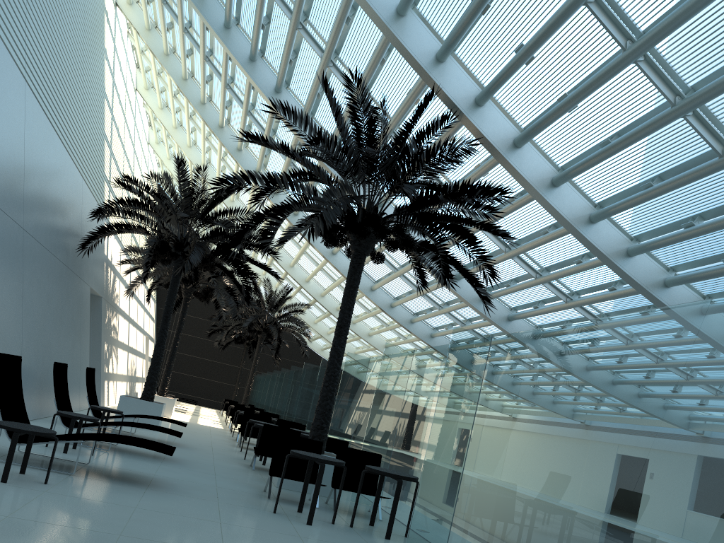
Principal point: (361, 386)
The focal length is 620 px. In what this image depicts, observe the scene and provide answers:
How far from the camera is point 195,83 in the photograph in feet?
69.5

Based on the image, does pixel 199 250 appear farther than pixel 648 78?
Yes

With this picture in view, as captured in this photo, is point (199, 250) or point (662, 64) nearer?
point (662, 64)

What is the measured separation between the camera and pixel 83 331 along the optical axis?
51.3 feet

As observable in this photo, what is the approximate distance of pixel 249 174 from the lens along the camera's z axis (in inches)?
394

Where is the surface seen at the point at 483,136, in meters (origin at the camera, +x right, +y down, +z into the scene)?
(1.88, -3.84, 9.49)

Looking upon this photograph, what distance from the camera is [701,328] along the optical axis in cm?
424

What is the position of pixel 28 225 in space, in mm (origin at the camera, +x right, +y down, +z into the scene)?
(-5821, -2812, 10763)

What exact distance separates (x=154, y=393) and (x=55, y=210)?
15.4ft

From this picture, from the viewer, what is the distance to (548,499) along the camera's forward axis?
5.52m

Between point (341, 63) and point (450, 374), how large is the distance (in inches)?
357

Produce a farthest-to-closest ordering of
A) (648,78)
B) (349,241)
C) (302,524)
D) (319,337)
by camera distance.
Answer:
1. (319,337)
2. (349,241)
3. (648,78)
4. (302,524)

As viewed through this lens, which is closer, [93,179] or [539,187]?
[539,187]

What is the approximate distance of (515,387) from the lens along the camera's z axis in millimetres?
6589

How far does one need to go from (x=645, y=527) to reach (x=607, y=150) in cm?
698

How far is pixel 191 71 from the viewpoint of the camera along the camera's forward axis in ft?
68.8

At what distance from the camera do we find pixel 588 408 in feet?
17.3

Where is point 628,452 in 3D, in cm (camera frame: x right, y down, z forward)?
(201, 50, 465)

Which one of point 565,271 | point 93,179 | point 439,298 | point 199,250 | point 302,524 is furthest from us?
point 439,298

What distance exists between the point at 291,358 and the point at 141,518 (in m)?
35.4

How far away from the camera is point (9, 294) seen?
976 centimetres

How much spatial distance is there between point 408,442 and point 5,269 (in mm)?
6776

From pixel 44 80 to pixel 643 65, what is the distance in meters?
10.5
